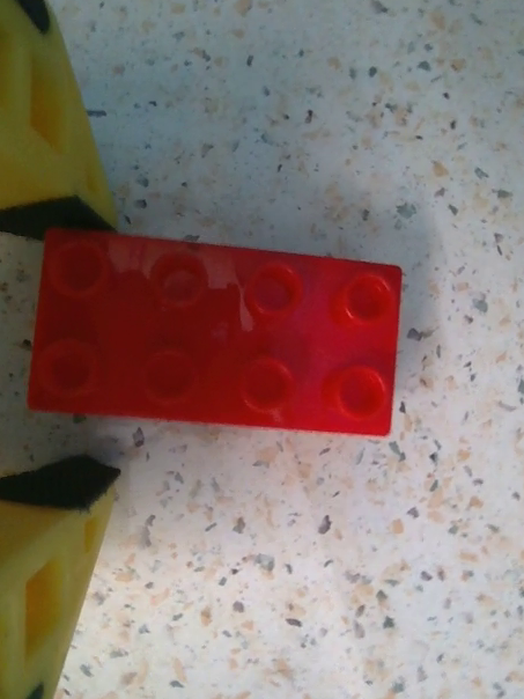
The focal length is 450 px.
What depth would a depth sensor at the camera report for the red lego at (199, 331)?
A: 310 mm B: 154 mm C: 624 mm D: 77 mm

D

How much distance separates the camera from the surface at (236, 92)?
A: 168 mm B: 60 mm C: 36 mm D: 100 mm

D

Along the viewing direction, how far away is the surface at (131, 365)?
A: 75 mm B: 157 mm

A

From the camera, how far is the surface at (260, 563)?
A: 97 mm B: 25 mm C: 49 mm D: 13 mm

A

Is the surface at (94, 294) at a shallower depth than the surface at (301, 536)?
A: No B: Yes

B

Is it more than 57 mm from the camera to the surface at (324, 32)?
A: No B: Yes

B

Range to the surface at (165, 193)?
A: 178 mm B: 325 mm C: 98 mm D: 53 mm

C

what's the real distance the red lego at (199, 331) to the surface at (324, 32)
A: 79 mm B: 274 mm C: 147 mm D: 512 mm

A

